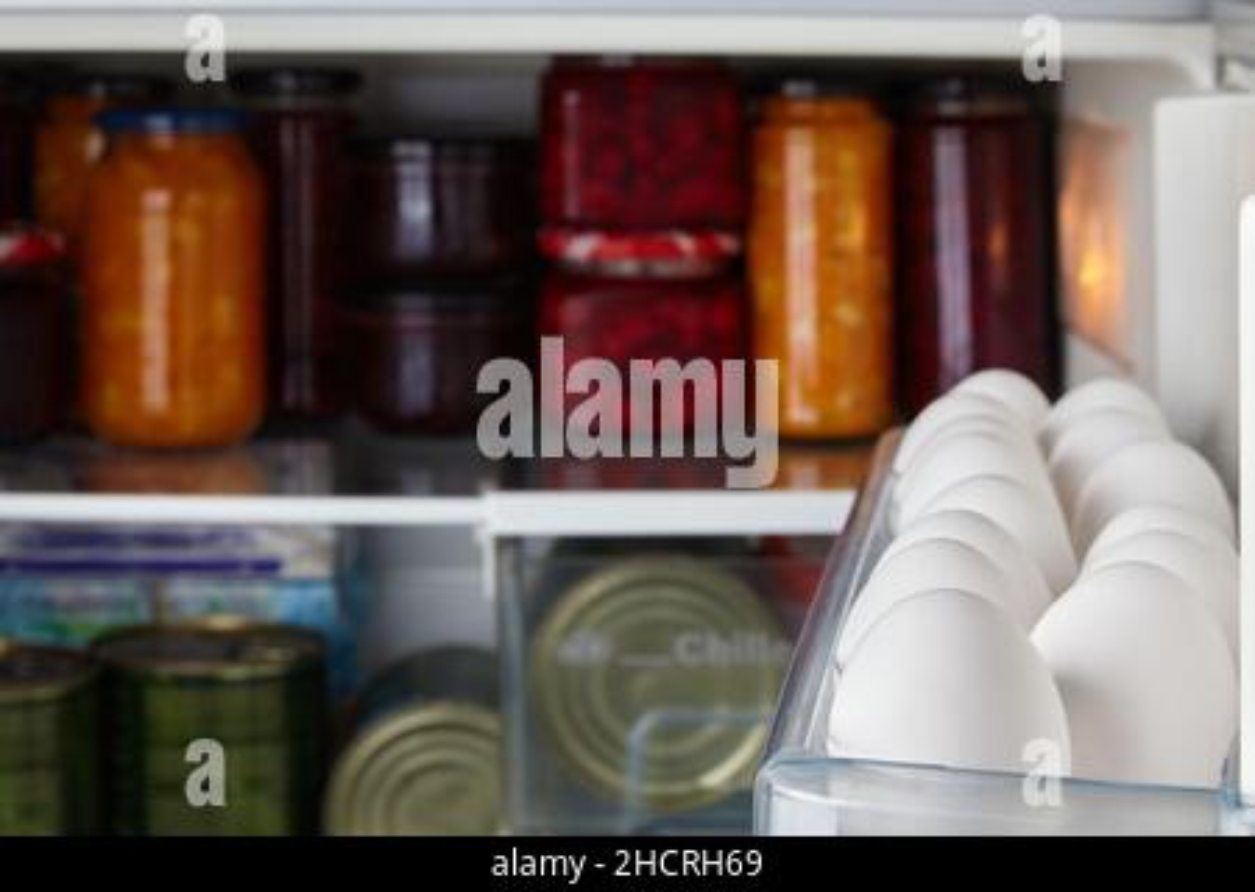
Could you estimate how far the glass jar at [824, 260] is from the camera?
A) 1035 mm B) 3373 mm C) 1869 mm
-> C
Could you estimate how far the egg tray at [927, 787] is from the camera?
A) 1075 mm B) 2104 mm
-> A
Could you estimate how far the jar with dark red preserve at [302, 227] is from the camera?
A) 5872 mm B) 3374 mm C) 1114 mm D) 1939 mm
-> D
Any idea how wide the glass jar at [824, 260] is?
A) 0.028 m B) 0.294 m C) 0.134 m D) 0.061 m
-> D
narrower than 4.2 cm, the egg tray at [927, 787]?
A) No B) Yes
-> A
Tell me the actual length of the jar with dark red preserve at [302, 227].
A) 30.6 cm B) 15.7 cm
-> B
